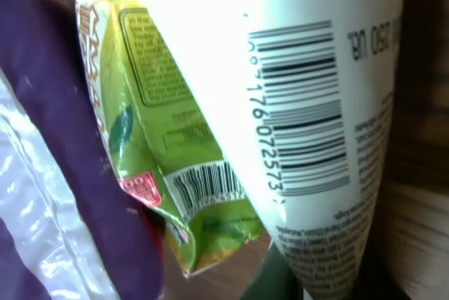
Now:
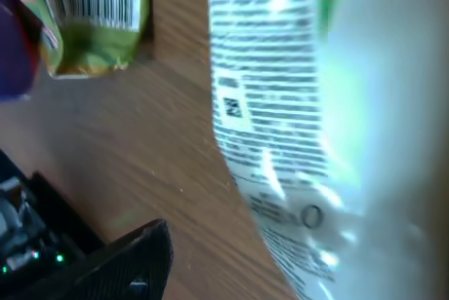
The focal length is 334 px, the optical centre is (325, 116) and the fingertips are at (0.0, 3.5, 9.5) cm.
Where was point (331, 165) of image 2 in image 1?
out of view
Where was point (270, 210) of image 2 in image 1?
out of view
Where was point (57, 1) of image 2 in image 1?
[183, 194]
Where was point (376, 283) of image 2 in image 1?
out of view
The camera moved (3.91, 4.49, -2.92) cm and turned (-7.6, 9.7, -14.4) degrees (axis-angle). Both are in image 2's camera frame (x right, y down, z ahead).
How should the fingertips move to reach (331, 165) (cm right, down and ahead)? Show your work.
Same point in image 1: out of view, so can't triangulate
Depth by eye ≈ 6.8 cm
Right of the camera = (x - centre x) × depth / focal length = (331 - 325) × 6.8 / 334 = 0.1 cm
Down from the camera = (y - centre y) × depth / focal length = (165 - 116) × 6.8 / 334 = 1.0 cm
From the fingertips = (right, down, depth) - fingertips = (0.1, 1.0, 6.8) - (0.0, 3.5, 9.5) = (0.1, -2.5, -2.7) cm
Is that point where the fingertips would close? no
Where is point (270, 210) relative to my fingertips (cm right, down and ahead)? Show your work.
Same point in image 1: out of view, so can't triangulate
Depth by eye ≈ 7.8 cm
Right of the camera = (x - centre x) × depth / focal length = (270 - 325) × 7.8 / 334 = -1.3 cm
Down from the camera = (y - centre y) × depth / focal length = (210 - 116) × 7.8 / 334 = 2.2 cm
From the fingertips = (right, down, depth) - fingertips = (-1.3, 2.2, 7.8) - (0.0, 3.5, 9.5) = (-1.3, -1.3, -1.7) cm
Is that point where the fingertips would close? no
